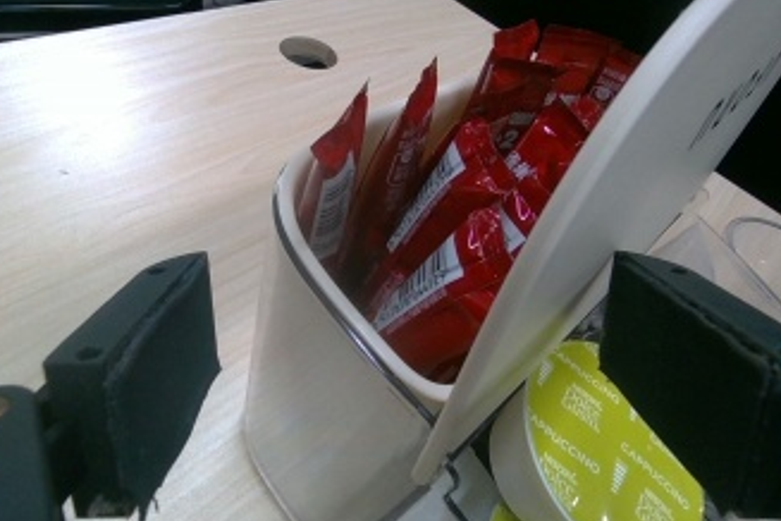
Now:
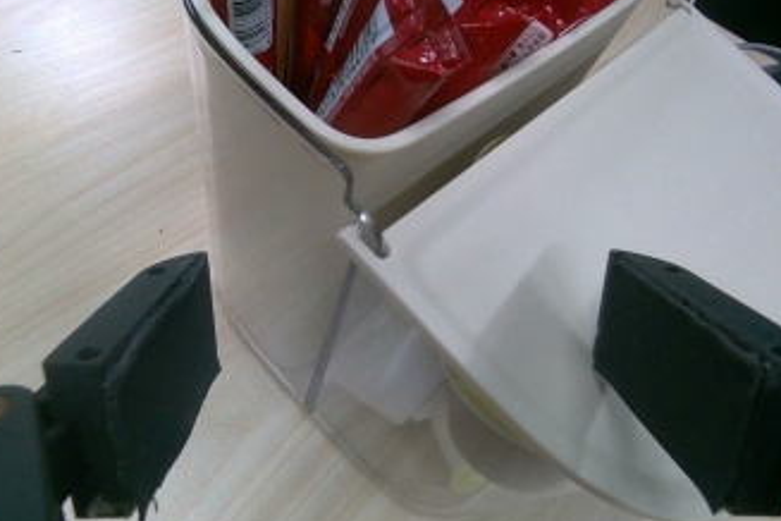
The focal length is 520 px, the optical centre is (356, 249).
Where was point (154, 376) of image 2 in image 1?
on the gripper
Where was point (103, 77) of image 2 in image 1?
[142, 201]
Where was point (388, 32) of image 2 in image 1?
[458, 272]
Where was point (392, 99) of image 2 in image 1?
[465, 335]
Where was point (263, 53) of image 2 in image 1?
[331, 257]
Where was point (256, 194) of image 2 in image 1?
[319, 390]
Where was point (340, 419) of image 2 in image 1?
out of view
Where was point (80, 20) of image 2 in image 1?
[124, 143]
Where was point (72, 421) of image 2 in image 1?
on the gripper
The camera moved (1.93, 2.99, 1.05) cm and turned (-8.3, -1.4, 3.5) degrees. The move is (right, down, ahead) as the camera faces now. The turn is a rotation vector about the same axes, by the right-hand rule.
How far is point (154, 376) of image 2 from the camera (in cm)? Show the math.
In image 1: it moves with the camera, so can't triangulate
Estimated depth ≈ 7.1 cm
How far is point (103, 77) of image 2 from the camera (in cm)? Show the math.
In image 1: (142, 201)
Lens distortion: small
Corrected for the turn = (142, 201) rotated by (8.3, 1.4, -3.5) degrees = (147, 137)
Disparity in y = 137 - 77 = 60 px
Pixels from centre = 137 - 249 = -112 px
Depth = (focal length * move down - pixels from centre * move ahead) / disparity = (520 * 2.99 - (-112) * 1.05) / 60 = (1554.8 - (-117.6)) / 60 = 1672.4 / 60 = 27.9 cm
